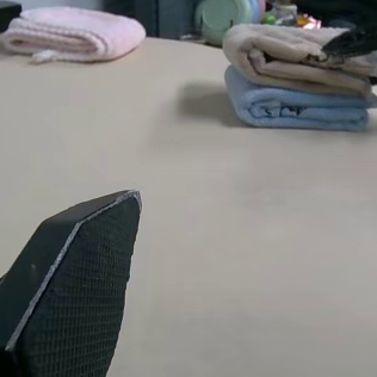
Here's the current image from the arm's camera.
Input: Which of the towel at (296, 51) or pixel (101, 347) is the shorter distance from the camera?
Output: Pixel (101, 347), by the look of it.
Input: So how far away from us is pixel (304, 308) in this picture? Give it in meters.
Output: Pixel (304, 308) sits about 0.25 m away.
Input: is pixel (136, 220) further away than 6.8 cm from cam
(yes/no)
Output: Yes
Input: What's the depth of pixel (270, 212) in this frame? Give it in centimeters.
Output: Maybe 33 cm.
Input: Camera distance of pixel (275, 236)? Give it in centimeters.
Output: Its depth is about 31 cm.
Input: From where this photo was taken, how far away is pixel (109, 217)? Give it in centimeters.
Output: Approximately 9 cm.
